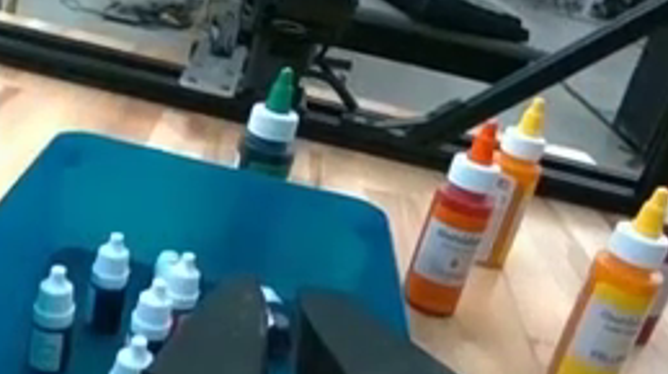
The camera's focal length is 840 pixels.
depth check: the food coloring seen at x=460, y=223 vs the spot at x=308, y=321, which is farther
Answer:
the food coloring seen at x=460, y=223
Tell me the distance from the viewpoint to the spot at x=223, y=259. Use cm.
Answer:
roughly 49.8 cm
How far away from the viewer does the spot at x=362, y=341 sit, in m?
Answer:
roughly 0.085 m
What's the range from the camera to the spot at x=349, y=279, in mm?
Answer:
roughly 489 mm
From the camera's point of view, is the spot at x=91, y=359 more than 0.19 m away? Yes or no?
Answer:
yes
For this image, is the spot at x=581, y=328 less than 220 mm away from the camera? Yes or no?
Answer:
no
